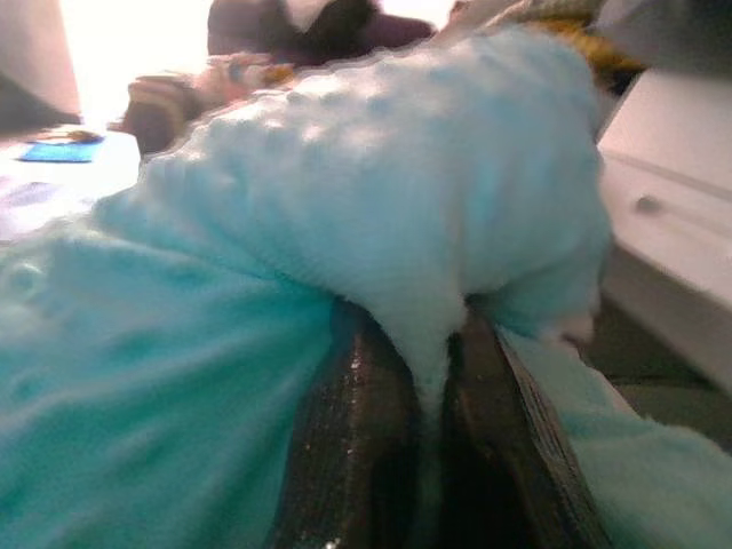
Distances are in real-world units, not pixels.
**Question:** How long would a straight line from the spot at column 161, row 312 to the spot at column 419, row 407 be?
**Answer:** 60 mm

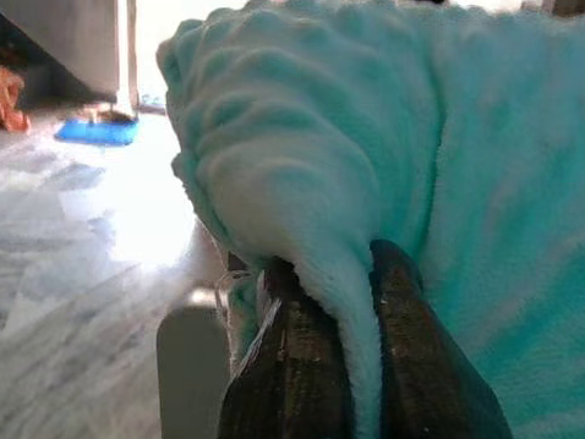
**Question:** How long would a straight line from the spot at column 399, row 269 to the spot at column 355, row 198 be?
**Answer:** 21 mm

